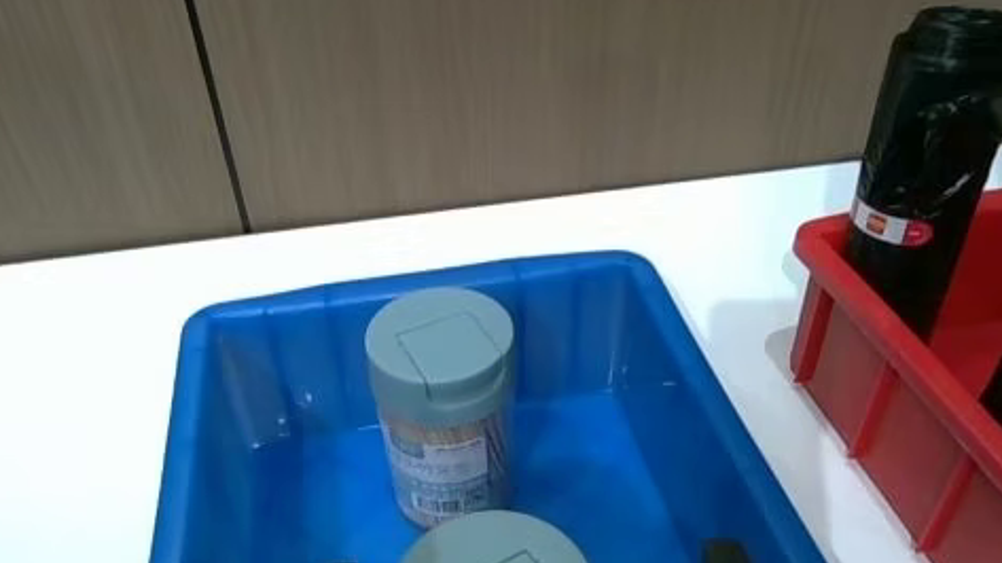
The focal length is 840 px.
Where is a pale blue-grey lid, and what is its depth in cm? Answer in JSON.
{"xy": [439, 343], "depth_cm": 26.5}
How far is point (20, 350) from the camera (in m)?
0.40
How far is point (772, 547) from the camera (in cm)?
22.8
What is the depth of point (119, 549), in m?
0.31
